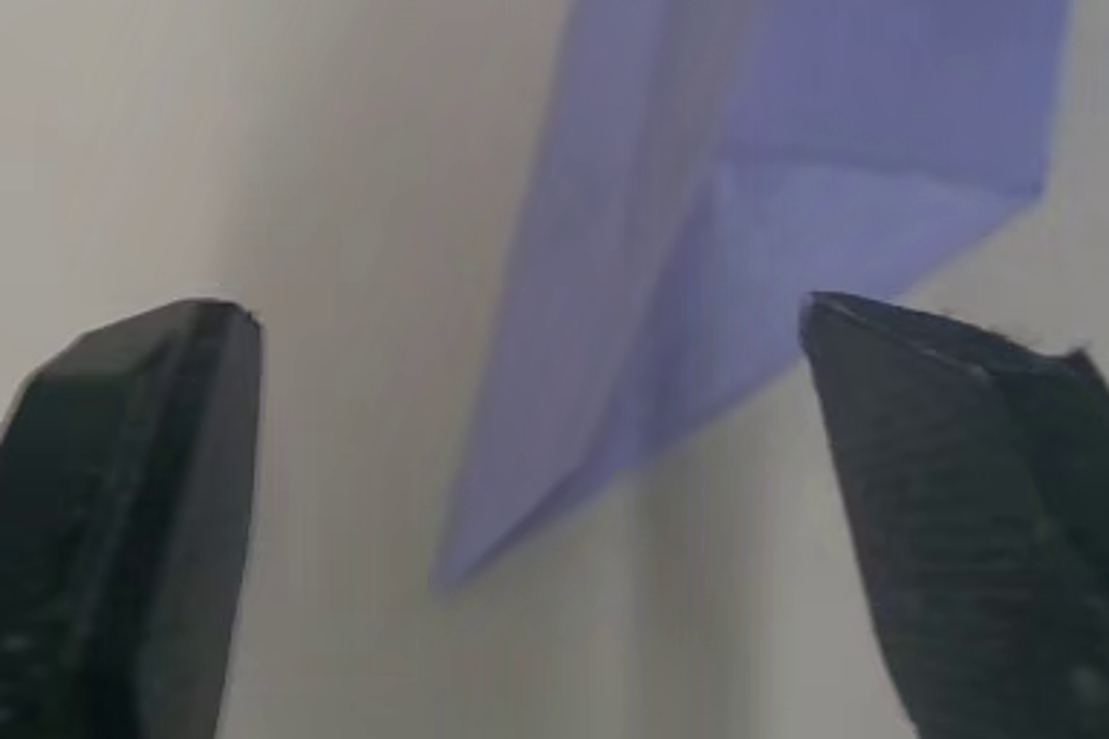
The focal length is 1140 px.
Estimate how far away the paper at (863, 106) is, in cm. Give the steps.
Physical span ≈ 7.1 cm
Edges: (569, 33), (1046, 152)
Span in pixels = √((1046 - 569)² + (152 - 33)²) = 492 px
Depth = focal length × physical span / span in pixels = 1140 × 7.1 / 492 = 16.5 cm
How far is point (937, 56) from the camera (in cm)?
16.7
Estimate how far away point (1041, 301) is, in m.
0.153
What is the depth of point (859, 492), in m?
0.090
